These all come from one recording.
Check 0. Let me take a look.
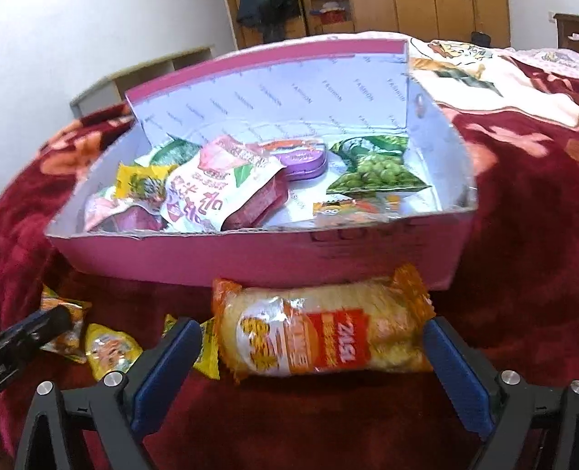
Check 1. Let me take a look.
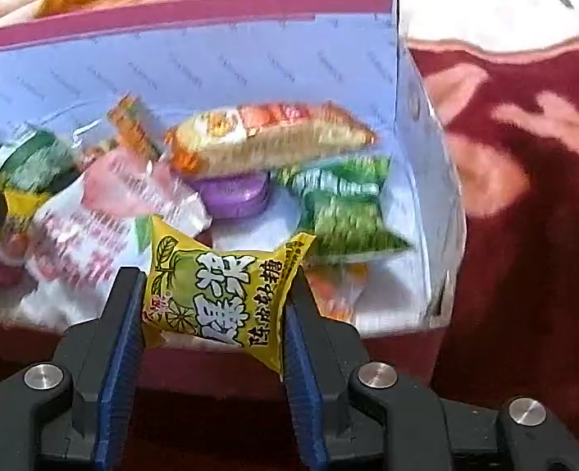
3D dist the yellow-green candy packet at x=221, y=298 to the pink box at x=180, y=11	18.2 cm
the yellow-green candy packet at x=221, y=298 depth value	10.5 cm
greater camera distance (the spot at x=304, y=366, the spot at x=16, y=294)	the spot at x=16, y=294
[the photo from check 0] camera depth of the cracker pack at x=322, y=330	10.5 cm
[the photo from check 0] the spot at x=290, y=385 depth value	11.4 cm
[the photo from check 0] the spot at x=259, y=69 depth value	20.4 cm
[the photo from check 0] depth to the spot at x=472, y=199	8.7 cm
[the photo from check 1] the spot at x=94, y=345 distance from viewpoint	8.6 cm
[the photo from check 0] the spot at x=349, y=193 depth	14.9 cm
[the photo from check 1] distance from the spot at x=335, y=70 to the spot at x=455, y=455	21.8 cm
